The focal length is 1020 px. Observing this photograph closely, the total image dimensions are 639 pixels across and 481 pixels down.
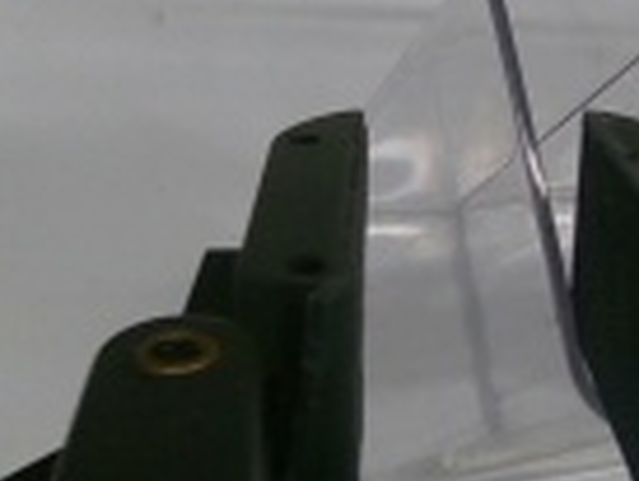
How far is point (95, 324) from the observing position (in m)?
0.193

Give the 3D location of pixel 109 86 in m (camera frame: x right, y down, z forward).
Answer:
(-0.042, -0.031, 0.208)

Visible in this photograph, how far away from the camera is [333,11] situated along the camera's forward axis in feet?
0.750

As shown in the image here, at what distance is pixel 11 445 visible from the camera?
182 millimetres

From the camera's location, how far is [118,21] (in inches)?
8.41

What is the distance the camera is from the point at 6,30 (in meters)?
0.206

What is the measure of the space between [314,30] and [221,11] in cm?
2.1

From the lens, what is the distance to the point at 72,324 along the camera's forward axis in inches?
7.55

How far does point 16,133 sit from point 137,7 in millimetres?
38

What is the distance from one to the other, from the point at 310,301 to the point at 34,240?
0.127m

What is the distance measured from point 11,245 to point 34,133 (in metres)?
0.023

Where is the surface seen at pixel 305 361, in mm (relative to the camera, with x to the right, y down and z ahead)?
(-1, 9, 80)

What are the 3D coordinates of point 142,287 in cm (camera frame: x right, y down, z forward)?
(-3.3, 0.9, 19.7)

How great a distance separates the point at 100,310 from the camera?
0.194m

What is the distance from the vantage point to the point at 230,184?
20.9 centimetres

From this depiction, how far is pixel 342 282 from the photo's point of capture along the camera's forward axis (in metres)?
0.081
